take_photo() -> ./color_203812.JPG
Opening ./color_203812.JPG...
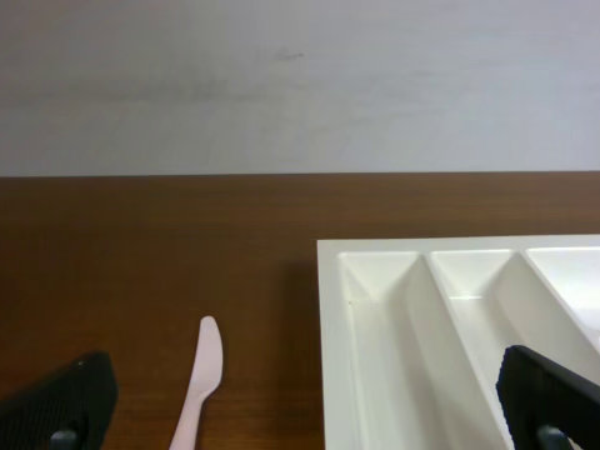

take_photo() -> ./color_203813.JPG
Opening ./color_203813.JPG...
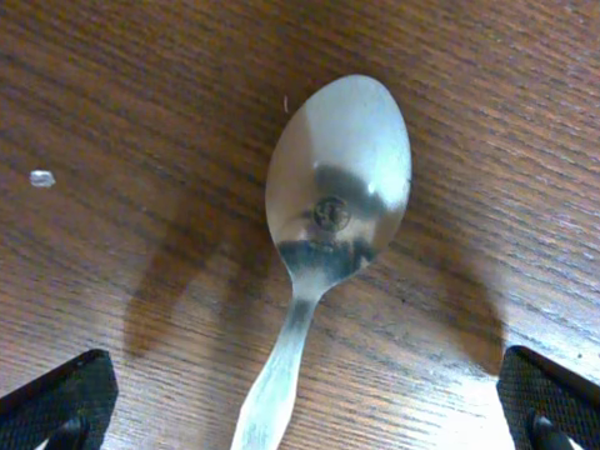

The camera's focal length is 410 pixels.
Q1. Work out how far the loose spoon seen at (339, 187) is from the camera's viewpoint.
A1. 3.1 inches

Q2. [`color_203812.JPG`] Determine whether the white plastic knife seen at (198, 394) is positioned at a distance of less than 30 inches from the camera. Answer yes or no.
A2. Yes

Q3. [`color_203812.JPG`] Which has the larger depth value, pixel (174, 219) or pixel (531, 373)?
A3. Pixel (174, 219)

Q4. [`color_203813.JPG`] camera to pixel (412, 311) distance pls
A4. 3.8 inches

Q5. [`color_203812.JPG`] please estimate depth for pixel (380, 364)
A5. 12.2 inches

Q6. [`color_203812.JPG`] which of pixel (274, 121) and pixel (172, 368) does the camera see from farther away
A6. Pixel (274, 121)

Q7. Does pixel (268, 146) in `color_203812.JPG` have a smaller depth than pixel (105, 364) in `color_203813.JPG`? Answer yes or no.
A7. No

